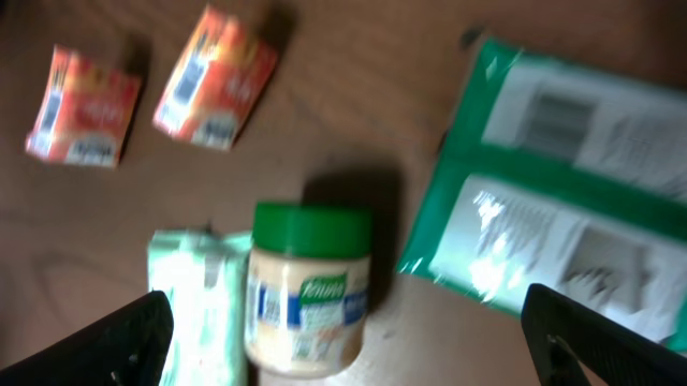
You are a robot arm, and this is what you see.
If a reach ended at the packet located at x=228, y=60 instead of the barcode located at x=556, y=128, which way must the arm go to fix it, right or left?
right

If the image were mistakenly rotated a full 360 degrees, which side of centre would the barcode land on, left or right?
right

